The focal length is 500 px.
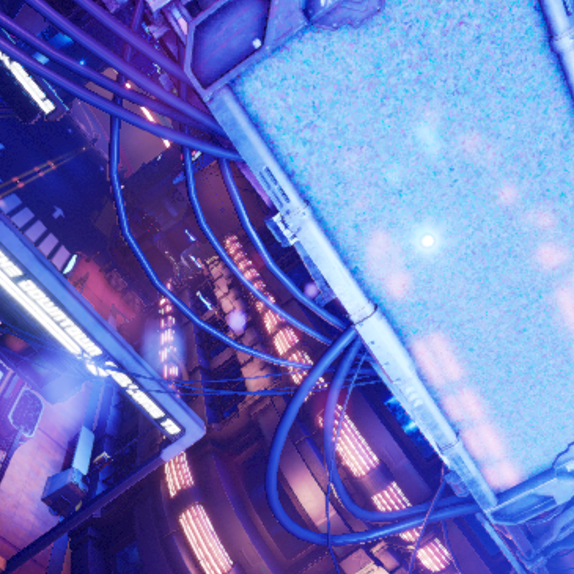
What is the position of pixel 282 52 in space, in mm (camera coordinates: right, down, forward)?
(-45, -2008, 4404)

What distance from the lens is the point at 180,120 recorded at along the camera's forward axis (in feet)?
18.8

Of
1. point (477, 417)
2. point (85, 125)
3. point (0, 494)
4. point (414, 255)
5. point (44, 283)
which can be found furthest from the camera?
point (85, 125)

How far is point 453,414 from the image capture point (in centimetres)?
626

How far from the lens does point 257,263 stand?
24799mm

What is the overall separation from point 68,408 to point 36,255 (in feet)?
47.2

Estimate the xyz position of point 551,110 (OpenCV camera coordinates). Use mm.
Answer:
(2470, -1640, 4812)

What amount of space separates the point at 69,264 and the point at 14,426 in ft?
58.7

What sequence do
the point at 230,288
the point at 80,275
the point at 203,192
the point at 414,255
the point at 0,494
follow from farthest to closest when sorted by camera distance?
the point at 203,192, the point at 80,275, the point at 230,288, the point at 0,494, the point at 414,255

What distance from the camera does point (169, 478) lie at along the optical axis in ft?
46.8

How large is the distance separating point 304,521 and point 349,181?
1170cm

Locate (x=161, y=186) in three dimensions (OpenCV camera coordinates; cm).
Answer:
(-1690, -1333, 6757)

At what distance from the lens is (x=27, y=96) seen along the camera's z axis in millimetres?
19507

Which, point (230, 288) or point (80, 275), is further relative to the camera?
point (80, 275)

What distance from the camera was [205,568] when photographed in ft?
42.3

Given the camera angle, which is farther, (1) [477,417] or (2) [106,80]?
(1) [477,417]

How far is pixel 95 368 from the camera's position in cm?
874

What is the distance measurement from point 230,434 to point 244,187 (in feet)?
93.0

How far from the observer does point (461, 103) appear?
15.5 ft

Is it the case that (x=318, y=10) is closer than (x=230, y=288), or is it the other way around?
(x=318, y=10)

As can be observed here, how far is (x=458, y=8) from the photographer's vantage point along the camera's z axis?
14.4 feet

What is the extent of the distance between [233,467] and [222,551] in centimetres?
244

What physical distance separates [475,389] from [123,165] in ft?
262
